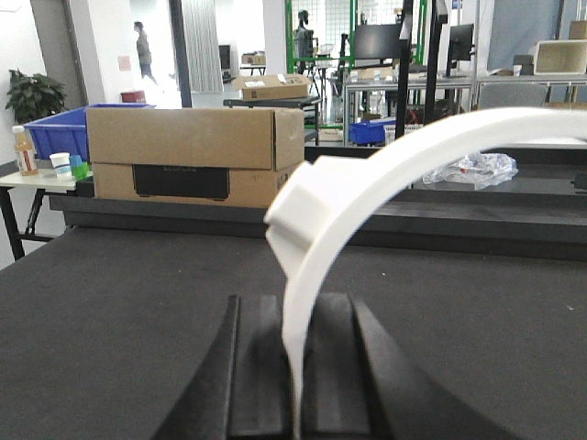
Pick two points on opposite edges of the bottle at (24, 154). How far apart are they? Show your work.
True size ≈ 18.1 cm
Edges: (19, 126), (29, 174)
Apparent size = √((29 - 19)² + (174 - 126)²) = 49 px
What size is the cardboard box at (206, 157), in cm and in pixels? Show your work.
True size ≈ 49.6 cm
Edges: (91, 157), (303, 157)
Apparent size = 303 - 91 = 212 px
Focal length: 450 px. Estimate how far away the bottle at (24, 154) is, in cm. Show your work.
Depth = focal length · true size / apparent size = 450 · 18.1 / 49 = 166.2 cm
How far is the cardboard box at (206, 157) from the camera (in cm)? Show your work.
Depth = focal length · true size / apparent size = 450 · 49.6 / 212 = 105.3 cm
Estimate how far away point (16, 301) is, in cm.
82.4
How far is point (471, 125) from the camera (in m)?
0.084
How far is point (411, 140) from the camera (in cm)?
9.0
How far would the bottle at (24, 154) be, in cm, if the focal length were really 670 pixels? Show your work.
Depth = focal length · true size / apparent size = 670 · 18.1 / 49 = 247.5 cm
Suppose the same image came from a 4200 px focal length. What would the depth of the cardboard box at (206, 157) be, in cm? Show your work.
Depth = focal length · true size / apparent size = 4200 · 49.6 / 212 = 982.6 cm
